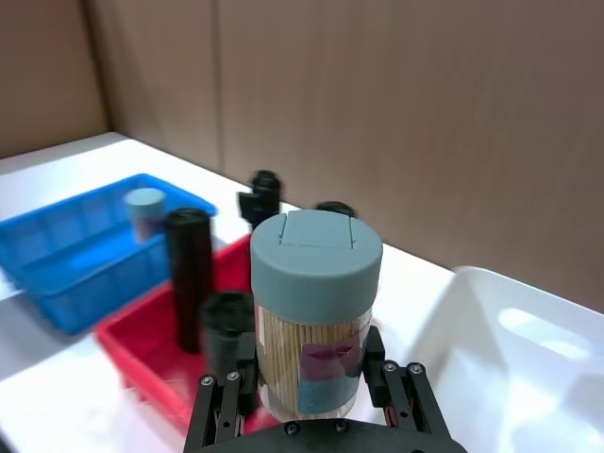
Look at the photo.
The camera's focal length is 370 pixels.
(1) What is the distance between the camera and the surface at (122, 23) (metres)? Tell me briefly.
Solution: The camera is separated from the surface at (122, 23) by 0.740 meters.
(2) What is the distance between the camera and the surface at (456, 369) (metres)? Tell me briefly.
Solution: The camera is separated from the surface at (456, 369) by 0.413 meters.
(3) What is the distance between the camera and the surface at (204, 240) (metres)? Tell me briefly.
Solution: The camera is separated from the surface at (204, 240) by 0.332 meters.
